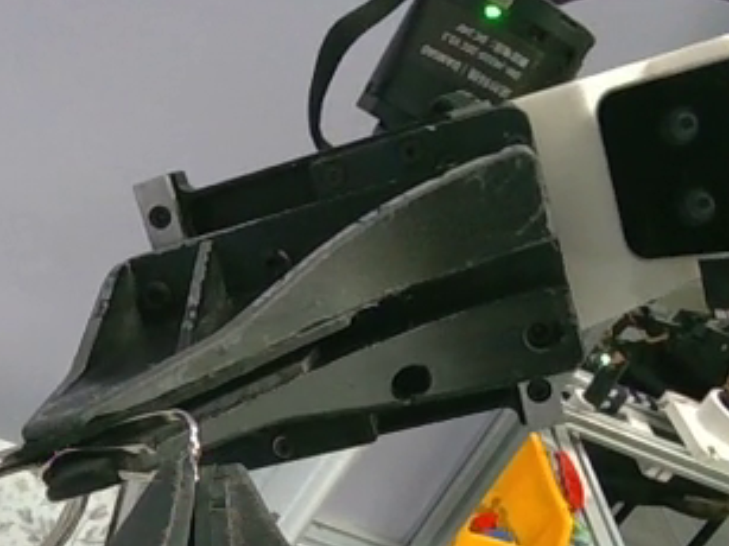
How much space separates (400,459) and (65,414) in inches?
29.30

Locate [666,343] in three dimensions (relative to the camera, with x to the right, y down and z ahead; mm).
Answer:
(444, 109, 1459)

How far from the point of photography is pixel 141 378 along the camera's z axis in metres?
0.164

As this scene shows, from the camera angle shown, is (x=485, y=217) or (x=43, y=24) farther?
(x=43, y=24)

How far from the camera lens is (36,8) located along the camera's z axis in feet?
2.266

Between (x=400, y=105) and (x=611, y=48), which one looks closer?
(x=400, y=105)

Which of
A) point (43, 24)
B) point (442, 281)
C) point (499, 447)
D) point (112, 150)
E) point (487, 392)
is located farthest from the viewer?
point (499, 447)

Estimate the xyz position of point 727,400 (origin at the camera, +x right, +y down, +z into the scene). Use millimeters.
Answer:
(534, 193, 1454)

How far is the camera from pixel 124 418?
16.0 centimetres

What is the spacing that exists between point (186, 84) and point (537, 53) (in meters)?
0.488

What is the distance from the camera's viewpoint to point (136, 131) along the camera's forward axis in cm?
73.9

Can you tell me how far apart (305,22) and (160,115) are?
13.3 centimetres

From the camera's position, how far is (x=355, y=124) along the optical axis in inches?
29.45

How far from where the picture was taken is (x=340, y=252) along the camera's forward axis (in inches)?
7.63

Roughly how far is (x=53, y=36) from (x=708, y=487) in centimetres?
119.3

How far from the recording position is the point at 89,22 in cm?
69.9

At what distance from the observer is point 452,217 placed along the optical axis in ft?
0.672

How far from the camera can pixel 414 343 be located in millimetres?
202

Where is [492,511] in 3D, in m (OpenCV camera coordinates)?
(0.140, 0.264, 1.033)

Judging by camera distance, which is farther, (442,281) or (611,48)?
(611,48)

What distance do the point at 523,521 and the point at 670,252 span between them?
2.744 ft

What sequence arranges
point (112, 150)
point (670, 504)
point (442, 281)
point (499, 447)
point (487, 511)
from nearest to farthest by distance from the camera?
point (442, 281) < point (112, 150) < point (499, 447) < point (487, 511) < point (670, 504)

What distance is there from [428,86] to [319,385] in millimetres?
131
